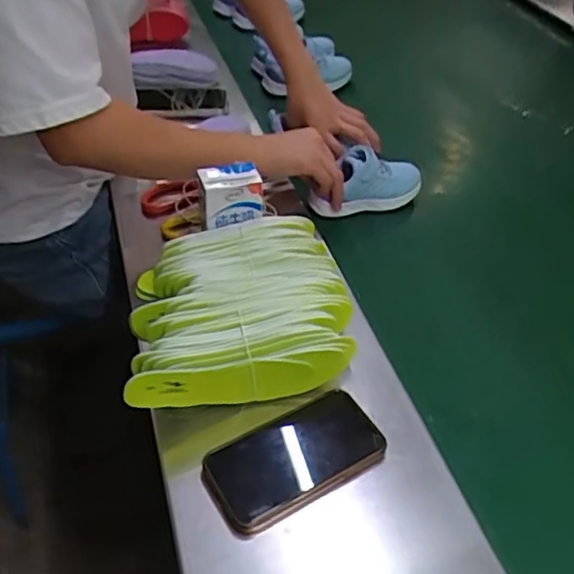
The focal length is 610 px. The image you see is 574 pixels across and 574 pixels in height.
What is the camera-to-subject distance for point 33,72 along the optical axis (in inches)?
22.48

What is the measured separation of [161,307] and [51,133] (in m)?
0.197

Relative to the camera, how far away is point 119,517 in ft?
4.194

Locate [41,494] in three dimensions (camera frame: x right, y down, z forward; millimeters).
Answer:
(-509, 431, 1261)

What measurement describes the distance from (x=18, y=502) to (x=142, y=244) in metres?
0.671

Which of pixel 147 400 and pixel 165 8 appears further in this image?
pixel 165 8

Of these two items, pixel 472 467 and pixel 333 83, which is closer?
pixel 472 467

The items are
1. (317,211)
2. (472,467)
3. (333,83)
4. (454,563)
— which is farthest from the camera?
(333,83)

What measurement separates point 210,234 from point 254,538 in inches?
12.54

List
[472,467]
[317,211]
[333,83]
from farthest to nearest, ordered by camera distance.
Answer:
[333,83]
[317,211]
[472,467]

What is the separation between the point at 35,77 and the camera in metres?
0.572

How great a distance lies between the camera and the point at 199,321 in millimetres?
550

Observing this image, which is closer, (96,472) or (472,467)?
(472,467)

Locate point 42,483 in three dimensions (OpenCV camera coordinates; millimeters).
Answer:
(-507, 408, 1260)

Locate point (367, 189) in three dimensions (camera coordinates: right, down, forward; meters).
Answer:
(0.110, -0.135, 0.833)

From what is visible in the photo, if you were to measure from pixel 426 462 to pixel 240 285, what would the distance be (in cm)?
23.5

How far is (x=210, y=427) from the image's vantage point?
1.953 feet

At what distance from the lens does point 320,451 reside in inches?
21.20

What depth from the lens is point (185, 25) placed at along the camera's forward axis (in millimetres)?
1312

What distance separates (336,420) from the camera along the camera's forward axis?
1.846ft

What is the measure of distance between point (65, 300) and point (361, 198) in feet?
1.403

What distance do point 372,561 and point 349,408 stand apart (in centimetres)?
13.7

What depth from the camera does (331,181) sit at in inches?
31.53
